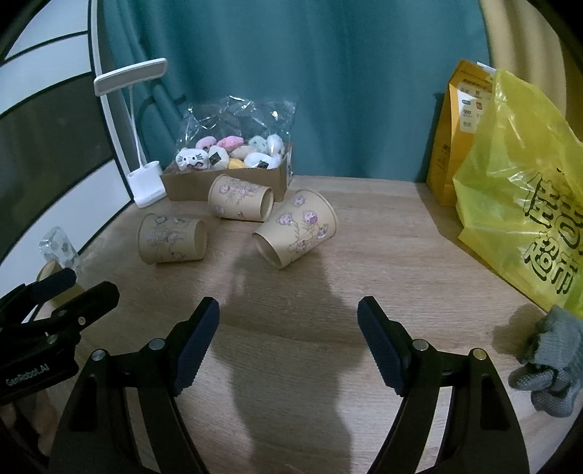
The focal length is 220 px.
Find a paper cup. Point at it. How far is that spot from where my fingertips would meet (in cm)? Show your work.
Where the fingertips would meet: at (290, 301), depth: about 12.9 cm
Paper cup: at (306, 219), depth: about 24.1 cm
Ahead = object depth - fingertip depth = 24.1 - 12.9 = 11.2 cm
Right of the fingertips: about 1.9 cm
Down from the fingertips: about -5.8 cm
Distance = sqrt(ahead^2 + right^2 + down^2) = sqrt(11.2^2 + 1.9^2 + (-5.8)^2) = 12.8 cm
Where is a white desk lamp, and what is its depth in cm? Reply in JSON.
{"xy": [144, 181], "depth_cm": 43.7}
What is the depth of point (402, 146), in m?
0.355
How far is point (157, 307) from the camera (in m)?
0.228
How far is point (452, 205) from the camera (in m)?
0.311
